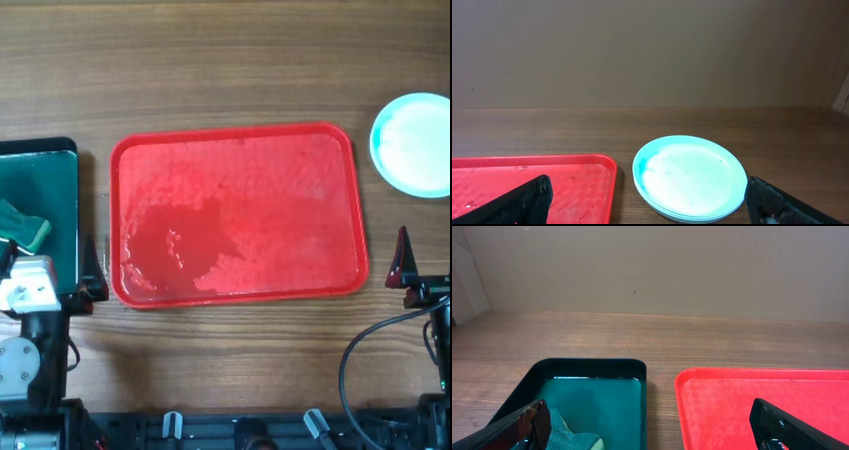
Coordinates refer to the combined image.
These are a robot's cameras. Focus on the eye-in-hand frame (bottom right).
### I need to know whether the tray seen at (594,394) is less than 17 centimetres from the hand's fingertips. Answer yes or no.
no

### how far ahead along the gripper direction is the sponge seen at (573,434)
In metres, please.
The sponge seen at (573,434): 0.090 metres.

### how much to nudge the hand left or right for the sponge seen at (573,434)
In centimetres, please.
Close to 9.0 centimetres left.

